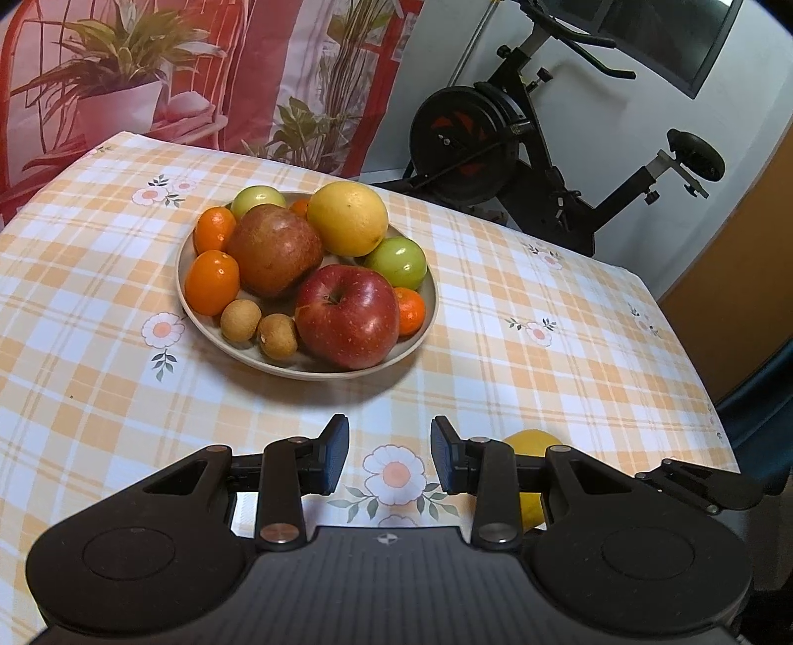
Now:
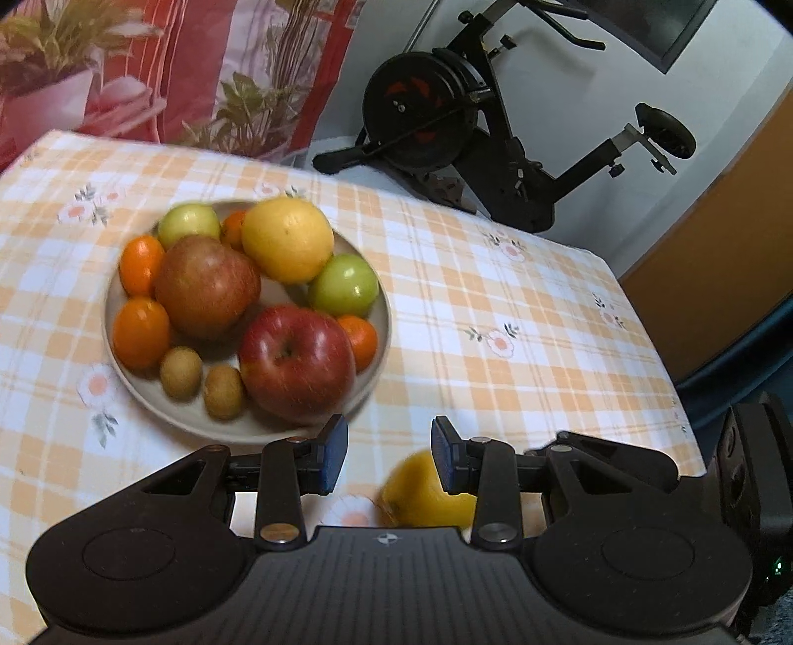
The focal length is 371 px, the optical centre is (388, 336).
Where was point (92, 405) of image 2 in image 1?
[154, 345]
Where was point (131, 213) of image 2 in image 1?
[201, 200]
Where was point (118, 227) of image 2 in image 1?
[189, 210]
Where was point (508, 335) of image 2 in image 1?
[546, 327]
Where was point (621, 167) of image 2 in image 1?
[656, 194]
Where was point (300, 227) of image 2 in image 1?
[360, 203]
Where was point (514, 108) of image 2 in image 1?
[554, 141]
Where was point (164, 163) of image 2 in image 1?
[231, 165]
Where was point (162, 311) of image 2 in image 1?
[234, 262]
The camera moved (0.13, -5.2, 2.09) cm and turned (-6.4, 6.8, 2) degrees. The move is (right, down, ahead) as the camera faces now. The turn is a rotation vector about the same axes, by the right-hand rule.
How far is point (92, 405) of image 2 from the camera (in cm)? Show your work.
In image 1: (154, 345)
Lens distortion: too large to triangulate
Depth ≈ 16.7 cm
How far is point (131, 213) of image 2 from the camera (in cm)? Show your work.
In image 1: (201, 200)
Lens distortion: too large to triangulate
Depth ≈ 25.3 cm
